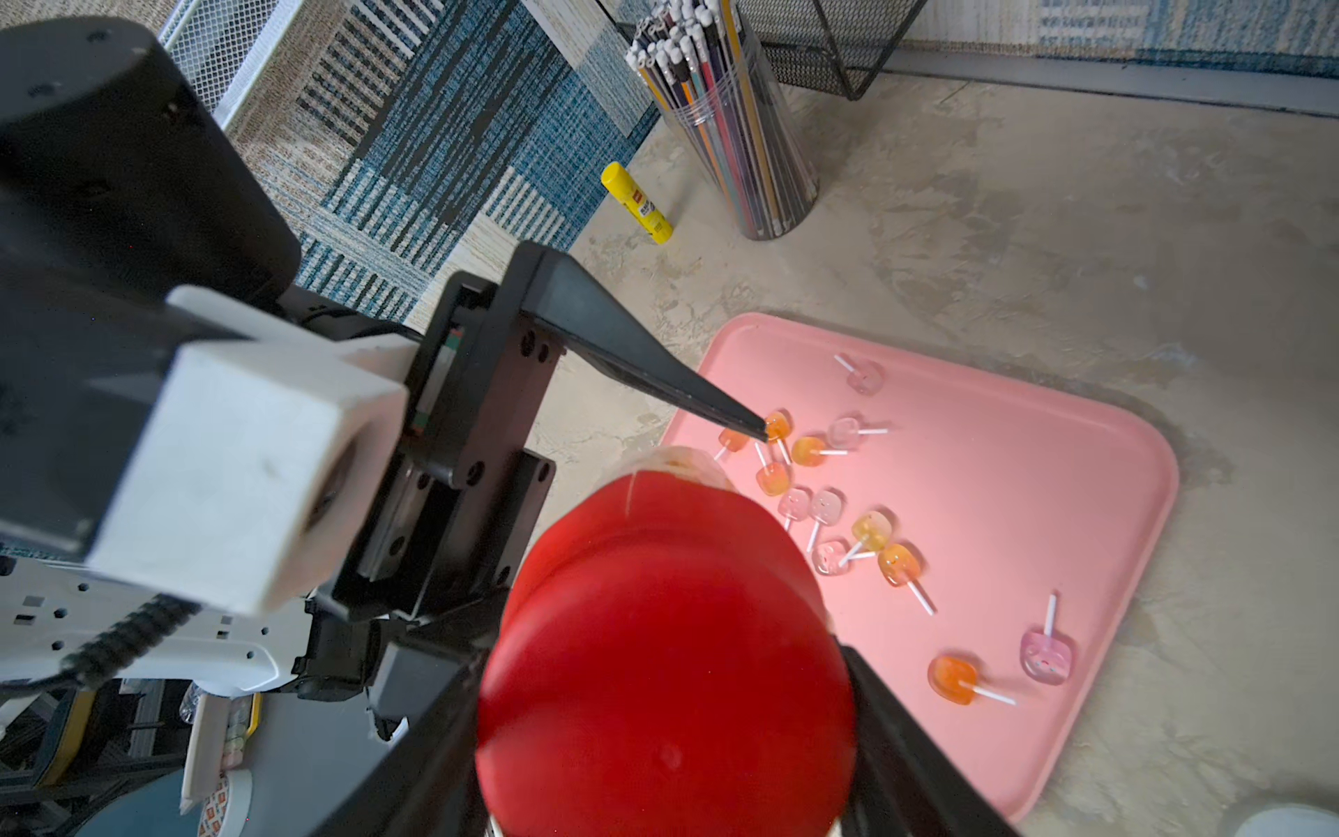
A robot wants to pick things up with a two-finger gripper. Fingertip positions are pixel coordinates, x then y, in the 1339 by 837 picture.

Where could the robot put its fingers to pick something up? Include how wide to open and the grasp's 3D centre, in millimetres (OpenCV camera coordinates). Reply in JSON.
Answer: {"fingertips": [[614, 211], [644, 176]], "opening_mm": 46, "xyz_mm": [-34, -217, 499]}

